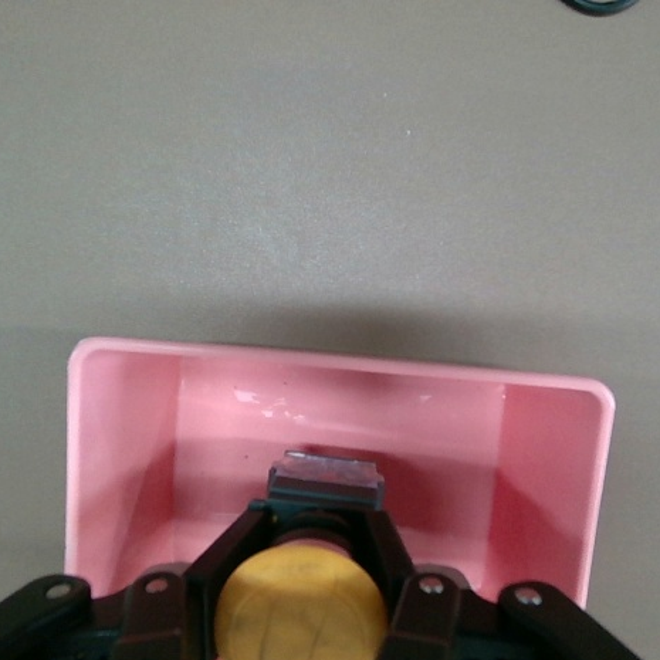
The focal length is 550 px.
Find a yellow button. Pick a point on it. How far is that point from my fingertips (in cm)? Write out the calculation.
Where the fingertips would meet: pixel (318, 542), depth ≈ 16.4 cm
Yellow button: pixel (301, 611), depth ≈ 11.7 cm
Forward = object depth - fingertip depth = 11.7 - 16.4 = -4.7 cm
Right of the fingertips ≈ 0.0 cm
Down from the fingertips ≈ -0.2 cm
Distance = √(forward² + right² + down²) = √((-4.7)² + 0.0² + (-0.2)²) = 4.7 cm
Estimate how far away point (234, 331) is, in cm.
21.3
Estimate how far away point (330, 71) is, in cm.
20.5
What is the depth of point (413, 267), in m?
0.212
